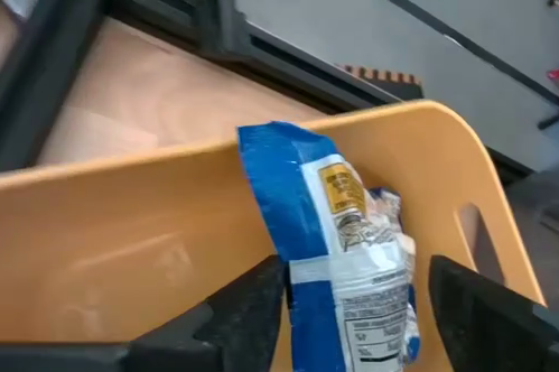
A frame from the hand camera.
Query: So if I just push forward from here, do I pass within 4.6 centimeters of the yellow bin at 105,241?
Result: no
Query: To aim at the blue-white packet at 332,231, where should the TCP go, across and up or down? [cm]
Result: left: 0.7, up: 1.6
Query: How far past the fingertips, in the pointing direction, is the yellow bin? [cm]
Result: 3.6
